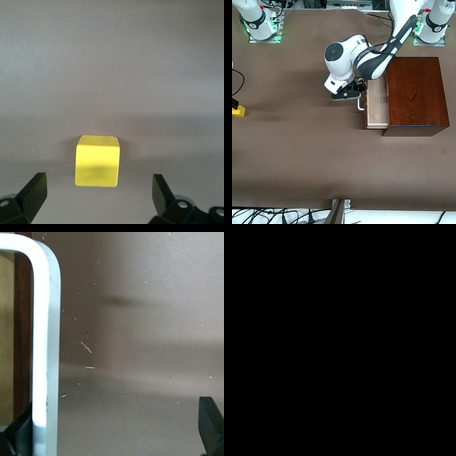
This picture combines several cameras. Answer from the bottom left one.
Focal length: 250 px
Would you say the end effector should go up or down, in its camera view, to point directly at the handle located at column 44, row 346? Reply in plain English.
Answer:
The answer is up.
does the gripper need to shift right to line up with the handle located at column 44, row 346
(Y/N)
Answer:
N
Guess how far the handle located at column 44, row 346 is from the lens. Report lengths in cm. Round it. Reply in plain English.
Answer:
Close to 11 cm.
